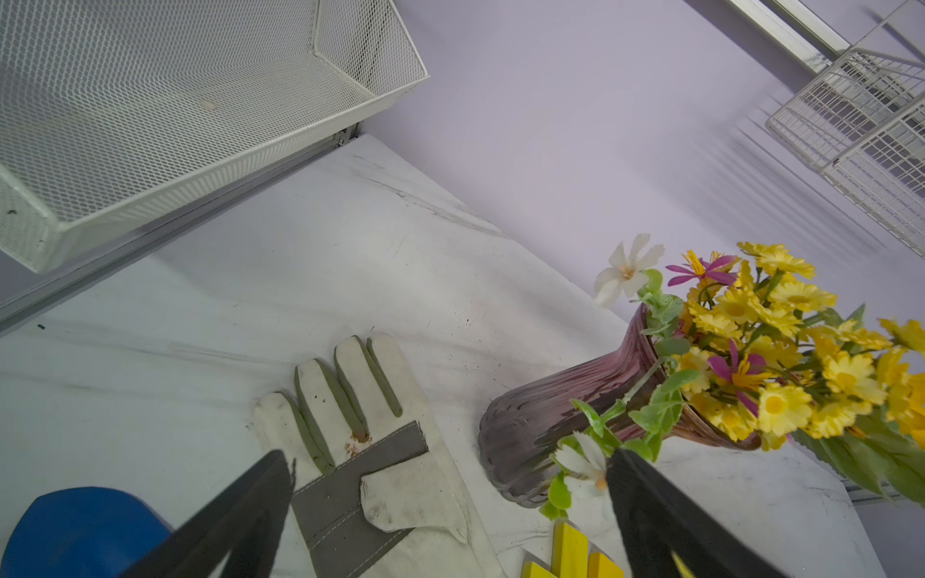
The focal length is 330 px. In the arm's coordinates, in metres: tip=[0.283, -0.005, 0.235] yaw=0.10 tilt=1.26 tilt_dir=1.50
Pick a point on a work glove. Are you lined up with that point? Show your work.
Work glove: at (391, 479)
Spot straight below the gripper: (321, 554)
Error right in the image ≈ 0.044 m
Error up in the image ≈ 0.049 m
Image right, in the arm's axes = (cos(yaw), sin(yaw)) = (cos(0.10), sin(0.10)) = (0.995, 0.100)
Image up, in the arm's axes = (-sin(yaw), cos(yaw)) = (-0.100, 0.995)
Move = error right * image right + error up * image up = 0.044 * (0.995, 0.100) + 0.049 * (-0.100, 0.995) = (0.039, 0.053) m
Goal = tip + move = (0.283, -0.005) + (0.039, 0.053) = (0.322, 0.048) m
Distance to move = sqrt(0.039^2 + 0.053^2) = 0.066 m
Lined up (within 0.02 m)? 0.066 >= 0.02, so no
